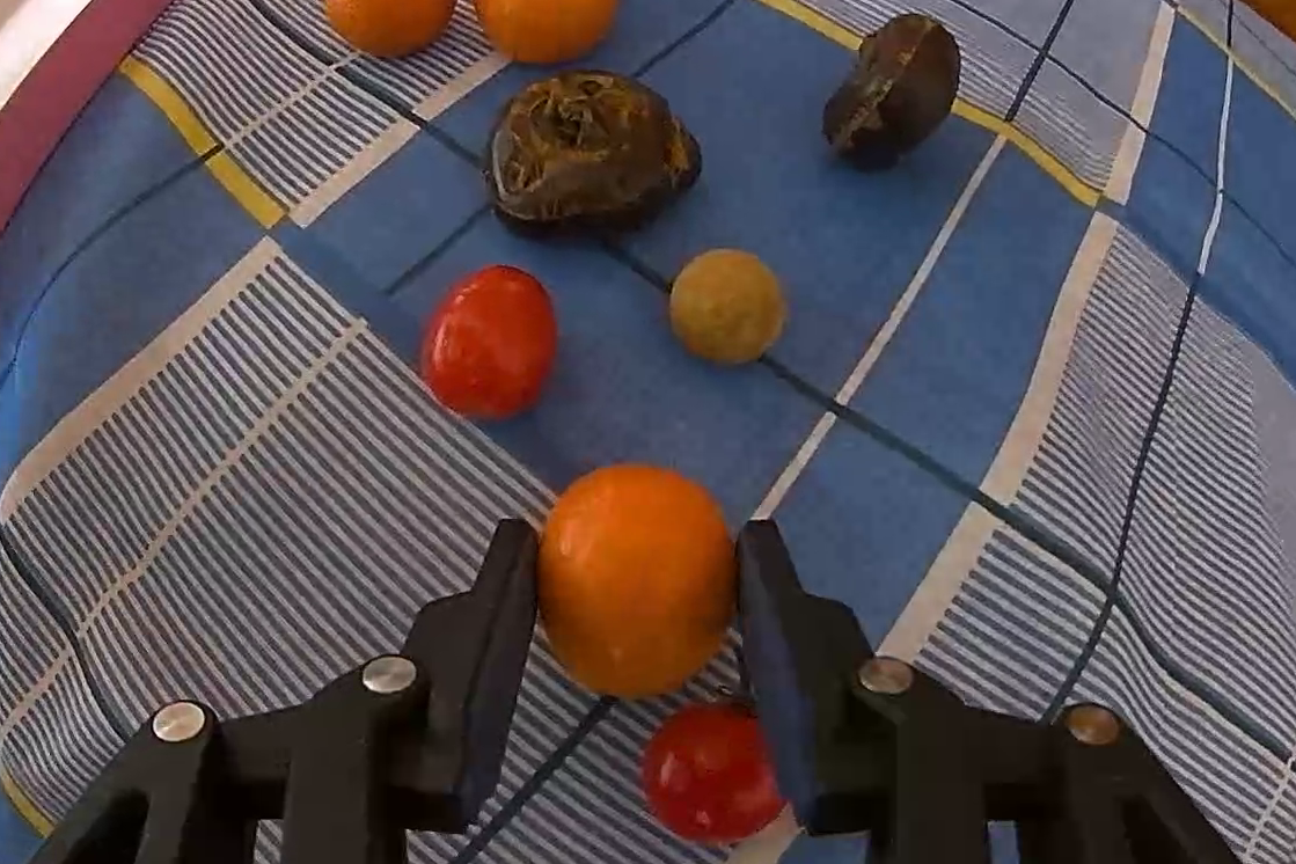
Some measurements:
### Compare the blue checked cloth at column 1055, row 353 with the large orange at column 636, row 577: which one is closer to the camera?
The large orange

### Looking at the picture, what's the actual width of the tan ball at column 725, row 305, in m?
0.024 metres

